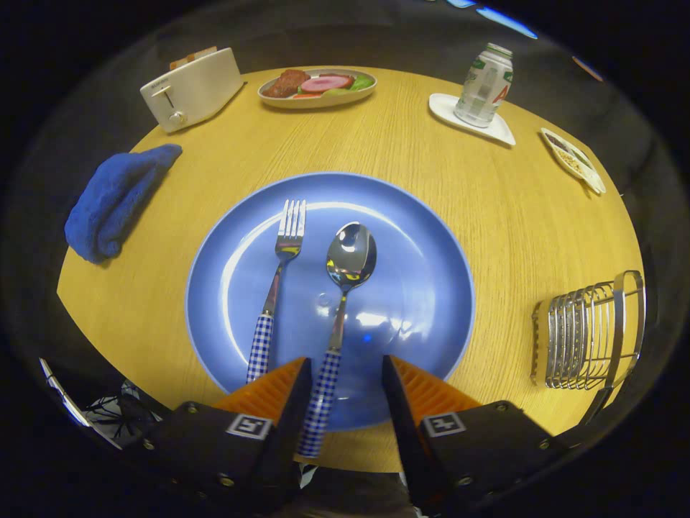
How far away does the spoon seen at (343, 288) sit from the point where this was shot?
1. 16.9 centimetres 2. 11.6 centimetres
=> 1
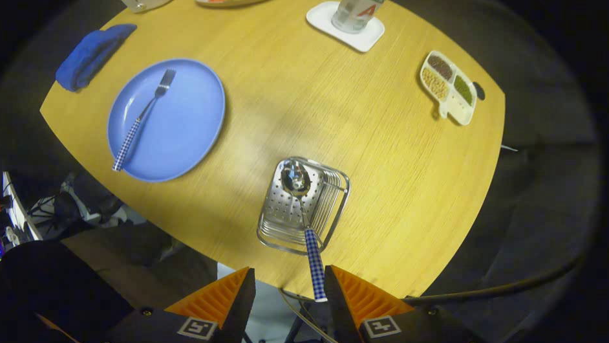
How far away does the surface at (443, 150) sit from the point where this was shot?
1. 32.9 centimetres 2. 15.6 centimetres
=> 1
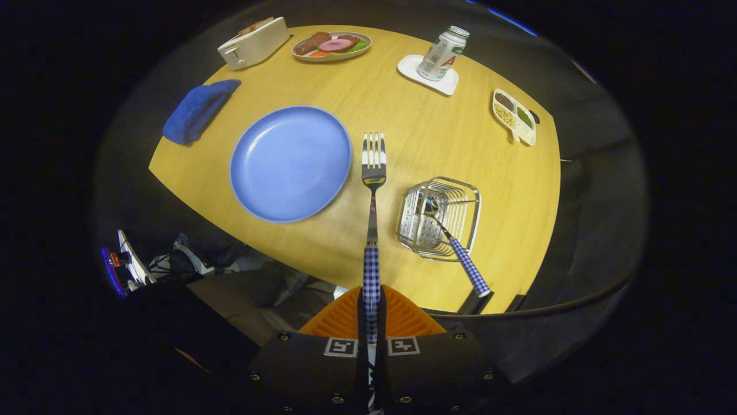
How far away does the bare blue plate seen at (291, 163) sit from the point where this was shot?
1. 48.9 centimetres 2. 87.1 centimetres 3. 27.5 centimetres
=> 3
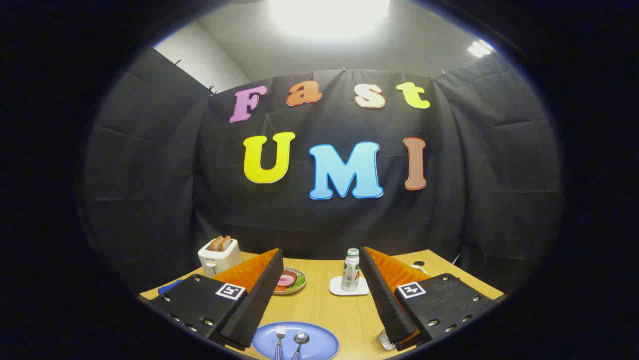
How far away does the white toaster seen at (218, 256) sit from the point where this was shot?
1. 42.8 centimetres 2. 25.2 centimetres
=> 1
